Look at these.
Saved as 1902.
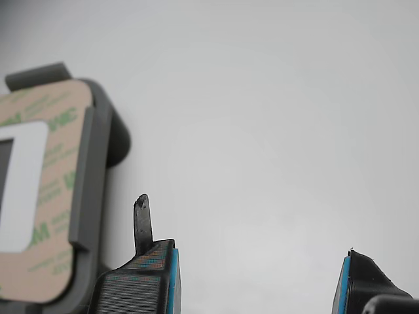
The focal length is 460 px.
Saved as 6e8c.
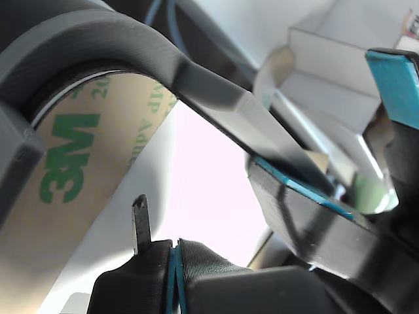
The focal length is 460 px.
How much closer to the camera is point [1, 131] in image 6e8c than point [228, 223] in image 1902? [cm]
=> 17.5
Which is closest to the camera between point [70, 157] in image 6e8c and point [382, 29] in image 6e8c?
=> point [70, 157] in image 6e8c
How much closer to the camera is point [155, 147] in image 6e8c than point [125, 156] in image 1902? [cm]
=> 16.3
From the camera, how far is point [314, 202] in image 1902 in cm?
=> 24.6
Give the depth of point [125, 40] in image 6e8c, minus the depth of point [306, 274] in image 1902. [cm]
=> -12.9
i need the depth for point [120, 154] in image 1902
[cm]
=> 27.8
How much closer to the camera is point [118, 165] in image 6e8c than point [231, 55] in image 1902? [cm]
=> 19.1
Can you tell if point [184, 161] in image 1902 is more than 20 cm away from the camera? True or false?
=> true
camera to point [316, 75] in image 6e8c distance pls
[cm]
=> 30.2
